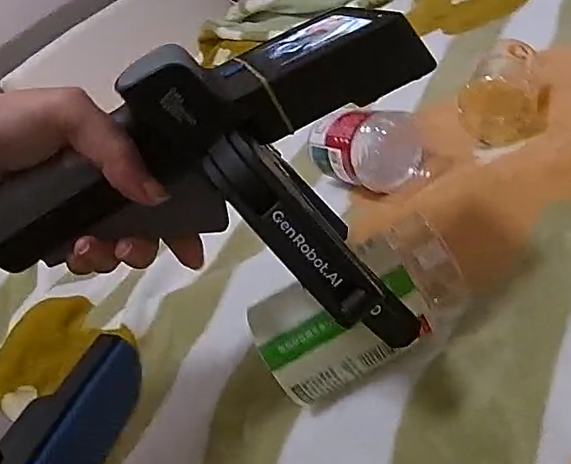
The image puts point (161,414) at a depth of 13 in.
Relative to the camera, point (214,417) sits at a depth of 12 in.
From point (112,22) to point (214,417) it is 43 in.
